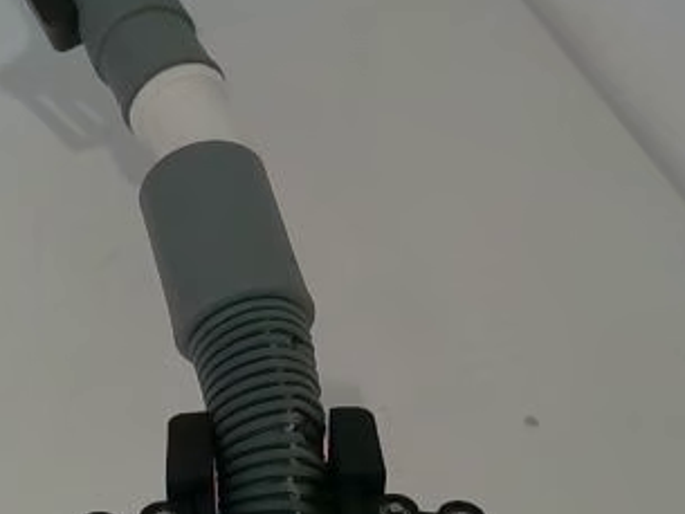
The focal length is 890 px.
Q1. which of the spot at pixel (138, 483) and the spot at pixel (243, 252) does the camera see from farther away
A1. The spot at pixel (138, 483).

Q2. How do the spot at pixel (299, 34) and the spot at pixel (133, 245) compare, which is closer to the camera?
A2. The spot at pixel (133, 245).

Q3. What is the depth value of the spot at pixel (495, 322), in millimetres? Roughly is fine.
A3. 367 millimetres.

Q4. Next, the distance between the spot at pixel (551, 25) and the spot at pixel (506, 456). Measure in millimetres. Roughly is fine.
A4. 251 millimetres.

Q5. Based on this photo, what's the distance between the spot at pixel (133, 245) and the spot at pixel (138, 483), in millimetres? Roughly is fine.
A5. 99 millimetres.

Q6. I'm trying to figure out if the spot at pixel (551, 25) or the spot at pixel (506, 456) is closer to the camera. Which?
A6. The spot at pixel (506, 456).

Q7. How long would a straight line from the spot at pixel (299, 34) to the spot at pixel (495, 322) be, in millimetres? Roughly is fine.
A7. 175 millimetres.

